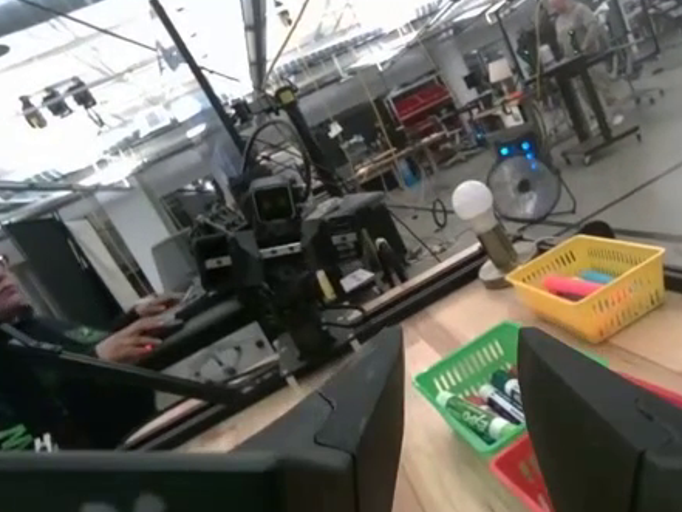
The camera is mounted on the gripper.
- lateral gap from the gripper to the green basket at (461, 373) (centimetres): right by 3.5
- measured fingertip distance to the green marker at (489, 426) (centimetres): 31.9
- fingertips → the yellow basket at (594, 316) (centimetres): 39.1
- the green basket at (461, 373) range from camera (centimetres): 47.2
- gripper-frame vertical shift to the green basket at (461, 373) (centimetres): down by 21.2
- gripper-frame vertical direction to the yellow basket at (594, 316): down
